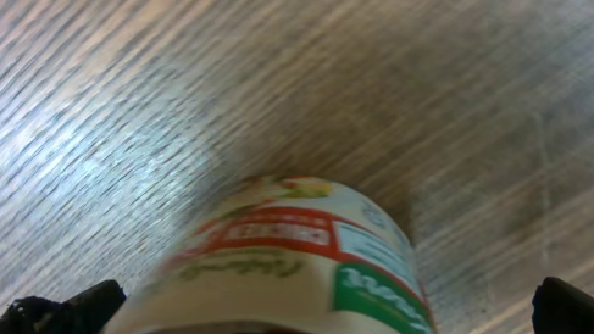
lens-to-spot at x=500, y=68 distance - 92 mm
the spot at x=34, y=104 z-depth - 111 mm
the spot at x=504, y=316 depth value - 115 mm
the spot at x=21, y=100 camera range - 111 mm
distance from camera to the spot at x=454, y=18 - 90 mm
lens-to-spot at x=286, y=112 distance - 103 mm
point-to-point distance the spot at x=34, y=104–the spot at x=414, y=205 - 105 mm
